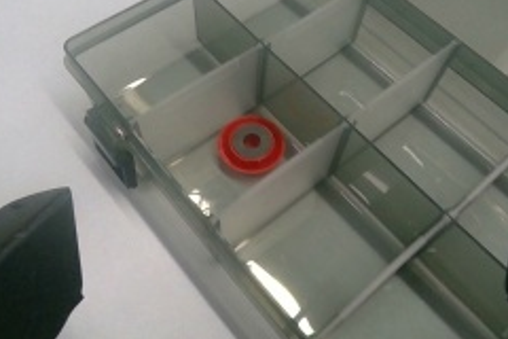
For a two-finger grasp, how wide is the small red wheel? Tell me briefly.
The small red wheel is roughly 29 mm across.
Along the viewing direction, how far away is the small red wheel? Tell me briefly.
From the lens, the small red wheel is about 205 mm away.
